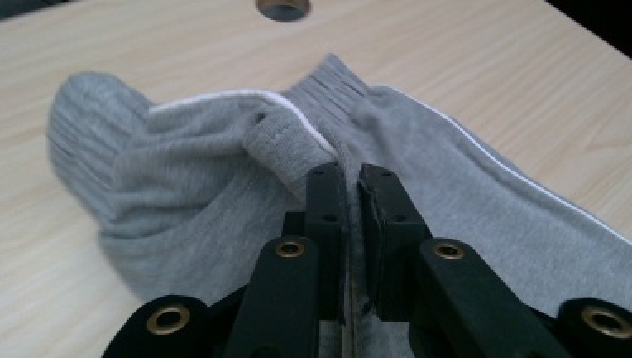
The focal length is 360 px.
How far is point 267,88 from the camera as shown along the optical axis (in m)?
0.272

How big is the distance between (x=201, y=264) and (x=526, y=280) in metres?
0.189

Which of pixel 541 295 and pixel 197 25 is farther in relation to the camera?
pixel 197 25

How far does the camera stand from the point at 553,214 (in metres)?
0.236

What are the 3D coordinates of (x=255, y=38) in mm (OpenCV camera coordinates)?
(-50, -117, 299)

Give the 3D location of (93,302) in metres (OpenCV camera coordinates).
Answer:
(-0.115, 0.064, 0.186)

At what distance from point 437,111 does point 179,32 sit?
8.43 inches

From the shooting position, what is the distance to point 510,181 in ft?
0.807

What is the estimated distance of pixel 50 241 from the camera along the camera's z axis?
0.199 metres

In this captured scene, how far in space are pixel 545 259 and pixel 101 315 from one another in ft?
0.838

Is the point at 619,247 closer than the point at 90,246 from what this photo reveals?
No

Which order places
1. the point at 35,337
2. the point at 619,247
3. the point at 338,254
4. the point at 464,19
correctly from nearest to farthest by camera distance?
1. the point at 338,254
2. the point at 35,337
3. the point at 619,247
4. the point at 464,19

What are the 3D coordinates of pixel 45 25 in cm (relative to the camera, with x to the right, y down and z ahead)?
(-21.1, -11.9, 27.9)

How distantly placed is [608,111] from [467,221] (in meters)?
0.188

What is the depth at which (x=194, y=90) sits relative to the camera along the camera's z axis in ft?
0.865

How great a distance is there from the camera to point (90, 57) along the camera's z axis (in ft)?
0.881

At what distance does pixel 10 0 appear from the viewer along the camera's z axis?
110.7cm

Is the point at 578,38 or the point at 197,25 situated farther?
the point at 578,38

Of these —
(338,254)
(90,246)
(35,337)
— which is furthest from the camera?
(90,246)

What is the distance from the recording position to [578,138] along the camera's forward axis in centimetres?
28.2

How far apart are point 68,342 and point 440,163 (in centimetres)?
23.7

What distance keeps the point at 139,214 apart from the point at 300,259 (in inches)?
6.08

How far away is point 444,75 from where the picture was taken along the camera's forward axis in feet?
0.990
